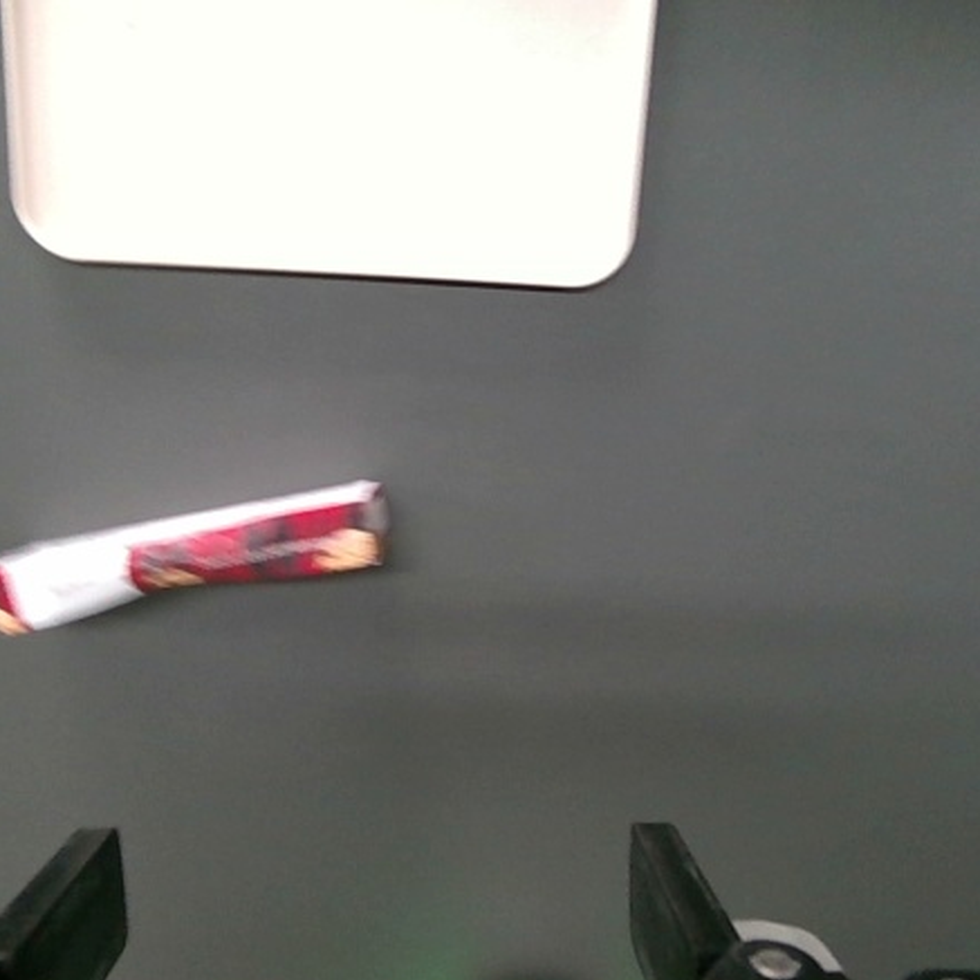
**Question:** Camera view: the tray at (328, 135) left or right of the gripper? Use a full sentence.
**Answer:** The tray at (328, 135) is positioned to the gripper's left.

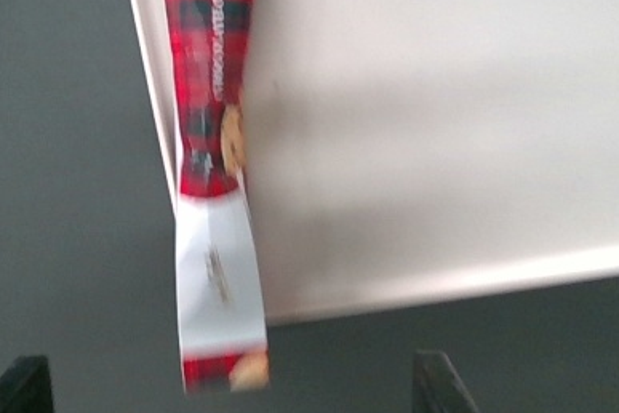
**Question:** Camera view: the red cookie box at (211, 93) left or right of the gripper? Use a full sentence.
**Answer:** The red cookie box at (211, 93) is positioned to the gripper's left.

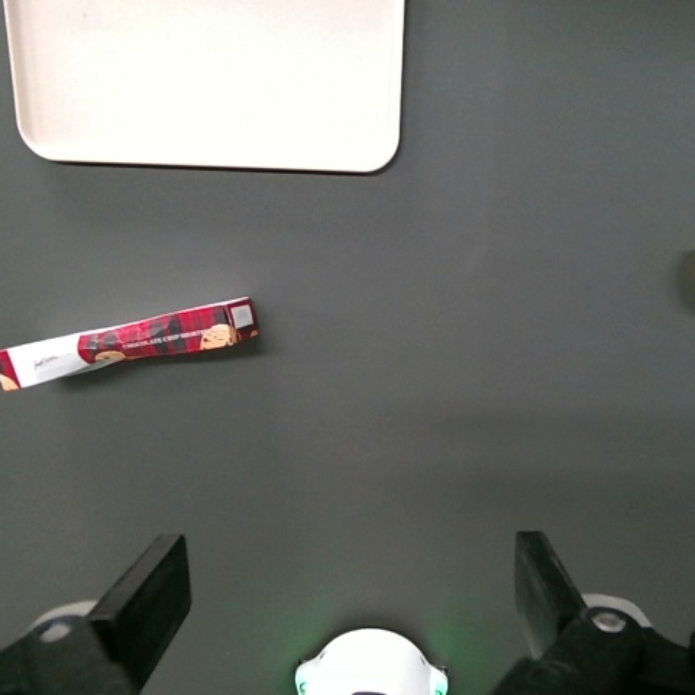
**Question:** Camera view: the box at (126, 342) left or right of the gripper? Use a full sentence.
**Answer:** The box at (126, 342) is positioned to the gripper's left.

